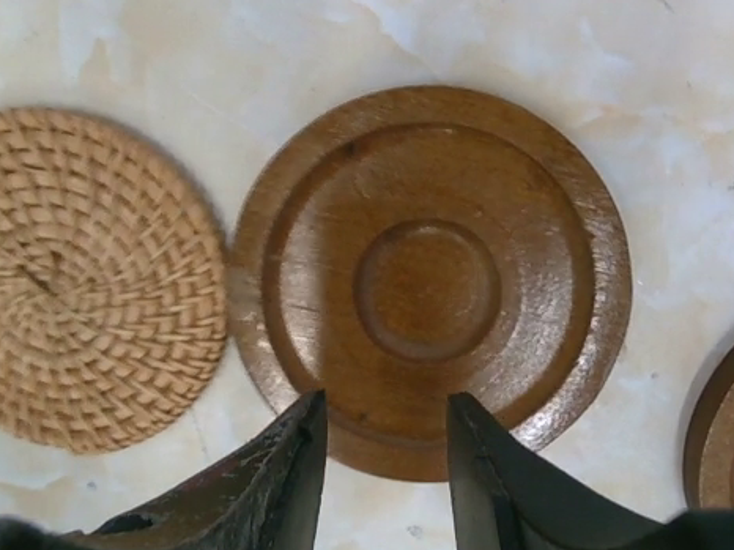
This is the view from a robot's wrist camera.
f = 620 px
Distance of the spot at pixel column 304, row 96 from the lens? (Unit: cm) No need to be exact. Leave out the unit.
17
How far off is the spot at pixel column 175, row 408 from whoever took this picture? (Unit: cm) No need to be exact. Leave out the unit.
18
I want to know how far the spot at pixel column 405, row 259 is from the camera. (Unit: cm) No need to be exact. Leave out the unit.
17
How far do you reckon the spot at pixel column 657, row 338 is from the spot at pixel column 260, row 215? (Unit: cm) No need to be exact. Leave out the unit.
12
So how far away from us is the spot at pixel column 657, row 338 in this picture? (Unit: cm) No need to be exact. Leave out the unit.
17
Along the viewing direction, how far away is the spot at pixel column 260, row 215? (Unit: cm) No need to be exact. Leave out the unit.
17
